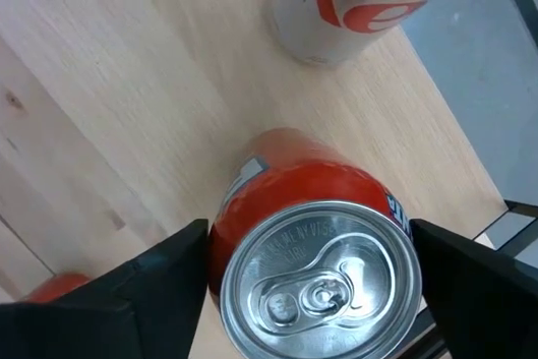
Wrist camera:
Q: Taking the top-left corner as the origin, which would have the maximum y pixel coordinate, the Diet Coke can near (326, 28) or the red can near (295, 172)?
Options: the Diet Coke can | the red can
A: the red can
Q: Would the red can near (295, 172) need a longer hook than the Diet Coke can near (326, 28) to pull it in to the camera?
Options: no | yes
A: no
